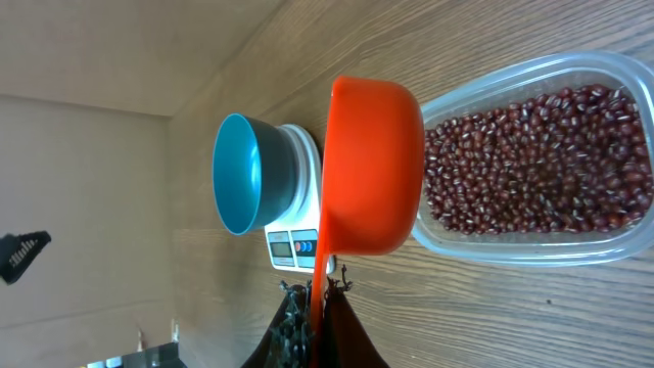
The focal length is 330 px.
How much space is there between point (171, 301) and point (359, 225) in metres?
1.21

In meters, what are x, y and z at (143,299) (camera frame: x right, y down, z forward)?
(-0.577, 0.372, 1.052)

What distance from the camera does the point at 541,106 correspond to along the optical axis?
218 mm

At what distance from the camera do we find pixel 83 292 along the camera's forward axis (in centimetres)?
95.1

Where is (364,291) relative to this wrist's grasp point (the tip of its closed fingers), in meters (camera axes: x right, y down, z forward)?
(0.049, 0.099, 0.312)

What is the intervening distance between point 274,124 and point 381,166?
1.651ft

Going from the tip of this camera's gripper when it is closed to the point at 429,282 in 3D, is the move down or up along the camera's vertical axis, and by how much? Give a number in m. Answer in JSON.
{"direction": "down", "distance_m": 0.066}

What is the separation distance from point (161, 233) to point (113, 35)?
0.68 meters

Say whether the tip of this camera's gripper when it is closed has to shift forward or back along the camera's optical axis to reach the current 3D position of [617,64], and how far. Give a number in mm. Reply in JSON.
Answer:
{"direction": "forward", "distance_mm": 71}

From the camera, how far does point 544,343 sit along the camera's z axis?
0.25m

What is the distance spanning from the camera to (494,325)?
0.28m

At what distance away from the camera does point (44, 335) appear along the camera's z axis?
0.89 m

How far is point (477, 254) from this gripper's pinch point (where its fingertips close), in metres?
0.16

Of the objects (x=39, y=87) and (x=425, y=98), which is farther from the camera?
(x=39, y=87)

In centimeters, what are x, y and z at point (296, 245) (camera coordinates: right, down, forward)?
(-4.0, 9.3, 48.8)

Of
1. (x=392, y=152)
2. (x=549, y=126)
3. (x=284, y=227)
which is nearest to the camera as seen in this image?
(x=392, y=152)

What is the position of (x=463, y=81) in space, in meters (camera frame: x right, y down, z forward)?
(0.128, -0.093, 0.303)

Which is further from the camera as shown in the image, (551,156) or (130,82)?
(130,82)

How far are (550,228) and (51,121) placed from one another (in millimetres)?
1146

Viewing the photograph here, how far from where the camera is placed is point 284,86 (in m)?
0.55

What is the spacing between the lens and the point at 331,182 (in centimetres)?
8.7

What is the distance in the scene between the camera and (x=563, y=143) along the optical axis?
0.696 feet

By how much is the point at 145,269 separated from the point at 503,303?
1.09 meters

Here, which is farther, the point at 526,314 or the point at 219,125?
the point at 219,125

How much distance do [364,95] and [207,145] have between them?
80.6 centimetres

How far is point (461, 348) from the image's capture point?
307 mm

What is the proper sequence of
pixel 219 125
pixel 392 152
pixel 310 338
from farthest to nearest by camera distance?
pixel 219 125 → pixel 392 152 → pixel 310 338
